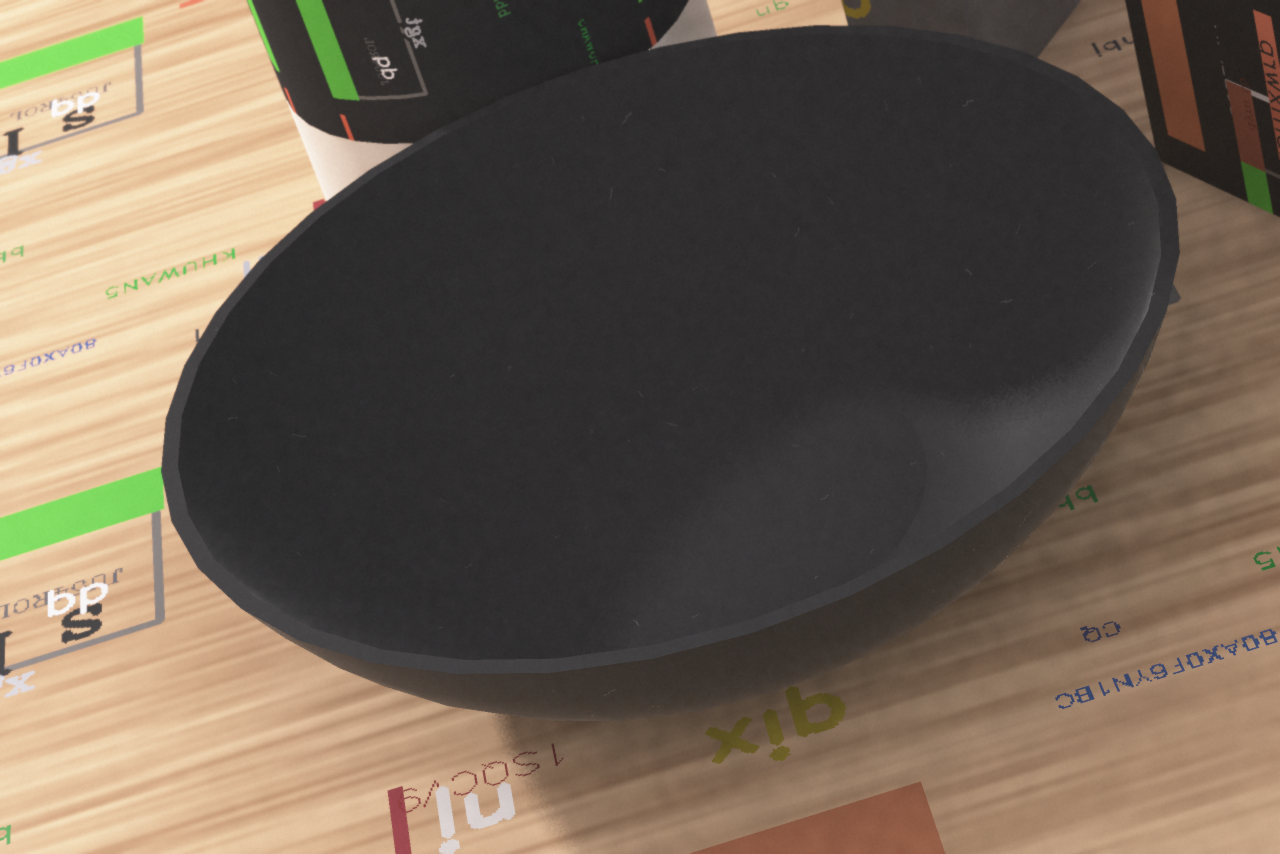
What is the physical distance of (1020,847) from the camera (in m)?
0.470

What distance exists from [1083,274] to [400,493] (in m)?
0.128

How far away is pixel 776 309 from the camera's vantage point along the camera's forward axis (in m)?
0.584

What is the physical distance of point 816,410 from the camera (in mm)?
563

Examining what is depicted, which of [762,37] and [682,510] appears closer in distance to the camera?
[682,510]

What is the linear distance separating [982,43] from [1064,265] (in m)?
0.047

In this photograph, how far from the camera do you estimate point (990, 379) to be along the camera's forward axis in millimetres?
549

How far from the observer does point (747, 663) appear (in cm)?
46.1

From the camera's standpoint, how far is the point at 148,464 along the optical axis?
615 millimetres

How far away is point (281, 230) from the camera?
2.204 ft

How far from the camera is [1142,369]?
1.600 feet

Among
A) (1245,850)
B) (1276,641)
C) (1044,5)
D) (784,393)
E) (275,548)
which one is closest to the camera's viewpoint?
(1245,850)

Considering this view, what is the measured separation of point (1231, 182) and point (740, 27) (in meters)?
0.143

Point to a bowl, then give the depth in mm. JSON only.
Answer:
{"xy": [677, 370], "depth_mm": 583}

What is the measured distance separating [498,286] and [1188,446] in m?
0.137

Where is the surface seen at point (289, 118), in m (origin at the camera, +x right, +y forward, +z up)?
(-0.080, 0.710, 0.070)

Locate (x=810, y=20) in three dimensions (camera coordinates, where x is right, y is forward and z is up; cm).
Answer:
(3.7, 68.1, 8.9)

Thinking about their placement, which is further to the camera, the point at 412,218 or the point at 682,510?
the point at 412,218
